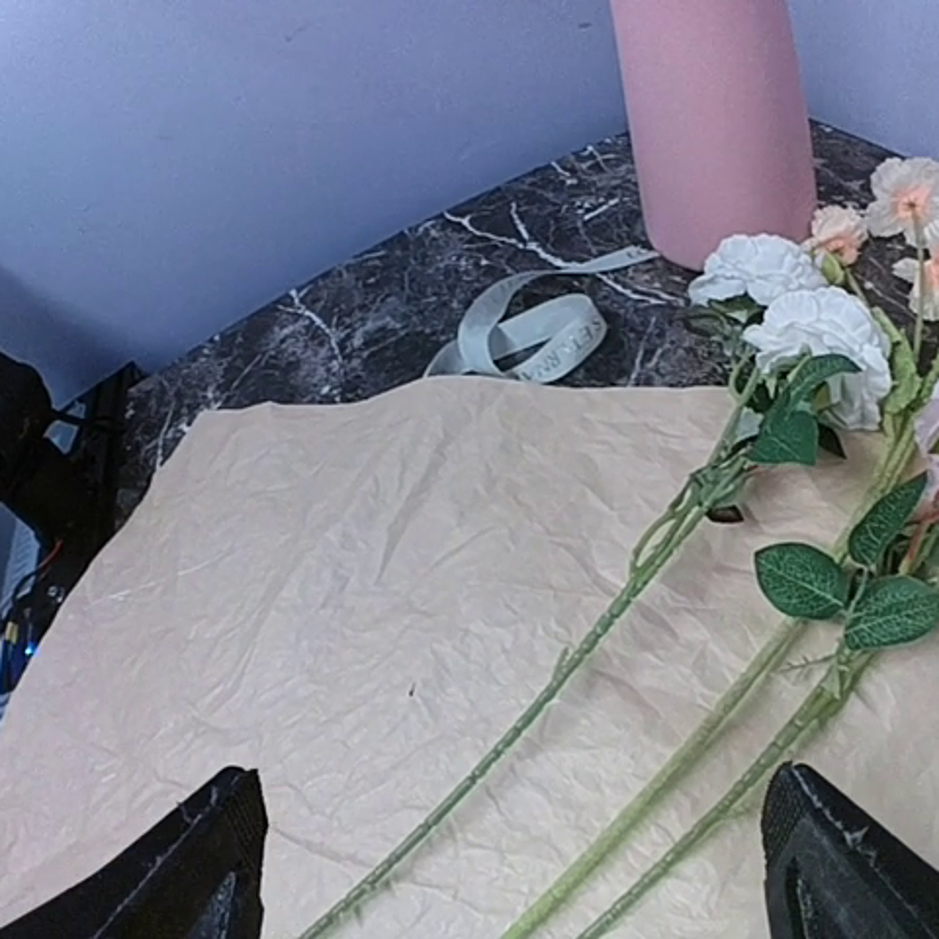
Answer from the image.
Operator: One statement says the vase seen at (711, 67) is right of the image centre; another says it is left. Which should be accepted, the second or the first?
Robot: the first
Operator: If the vase seen at (711, 67) were pushed sideways toward the image's nearest edge, would it go left or right?
Robot: right
